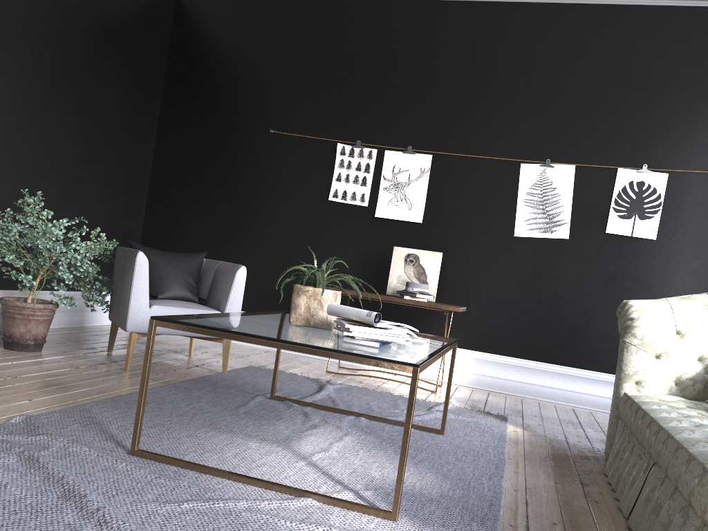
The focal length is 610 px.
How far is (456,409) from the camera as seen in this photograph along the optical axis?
4.36 meters

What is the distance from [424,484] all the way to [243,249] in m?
4.02

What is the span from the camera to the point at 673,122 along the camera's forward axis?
5.21m

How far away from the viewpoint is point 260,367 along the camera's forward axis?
495cm

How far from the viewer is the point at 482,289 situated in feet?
18.3

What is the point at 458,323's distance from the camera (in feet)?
18.4

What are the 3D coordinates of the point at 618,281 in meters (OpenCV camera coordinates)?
(2.27, 0.03, 5.27)

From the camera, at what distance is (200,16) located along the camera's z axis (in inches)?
252

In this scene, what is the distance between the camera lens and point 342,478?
2.53 meters

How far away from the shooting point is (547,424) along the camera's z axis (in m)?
4.34

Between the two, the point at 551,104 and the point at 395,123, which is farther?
the point at 395,123

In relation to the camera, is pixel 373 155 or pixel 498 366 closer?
pixel 498 366

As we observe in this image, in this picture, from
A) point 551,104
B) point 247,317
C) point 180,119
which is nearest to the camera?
point 247,317

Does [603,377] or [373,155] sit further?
[373,155]

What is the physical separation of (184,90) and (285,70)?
114cm

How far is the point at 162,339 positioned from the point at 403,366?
4.00m

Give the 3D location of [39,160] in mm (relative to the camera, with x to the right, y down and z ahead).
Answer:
(-2579, -960, 5031)

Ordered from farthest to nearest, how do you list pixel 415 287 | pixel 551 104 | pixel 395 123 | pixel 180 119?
pixel 180 119, pixel 395 123, pixel 551 104, pixel 415 287

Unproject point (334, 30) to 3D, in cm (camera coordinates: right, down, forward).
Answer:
(-19, -243, 602)

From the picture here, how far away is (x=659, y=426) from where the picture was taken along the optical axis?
253cm

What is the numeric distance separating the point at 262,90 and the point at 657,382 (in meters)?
4.55

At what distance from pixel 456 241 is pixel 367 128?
1.39 metres

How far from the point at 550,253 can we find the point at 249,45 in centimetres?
363
